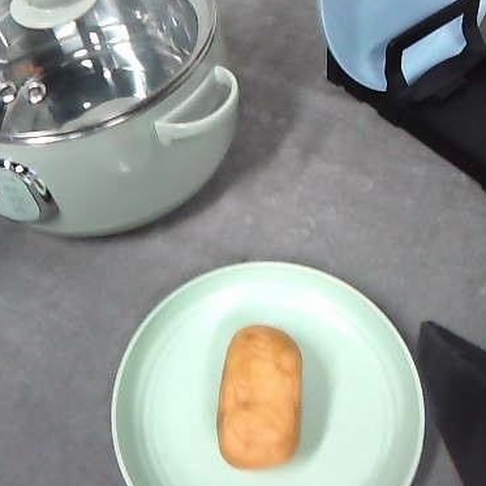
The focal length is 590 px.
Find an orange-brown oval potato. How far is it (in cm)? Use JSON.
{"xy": [258, 424], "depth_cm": 34.3}
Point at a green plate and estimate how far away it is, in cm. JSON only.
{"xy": [353, 464], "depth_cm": 36.8}
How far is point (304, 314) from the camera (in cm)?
43.0
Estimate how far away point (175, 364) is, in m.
0.422
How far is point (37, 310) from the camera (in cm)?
47.7
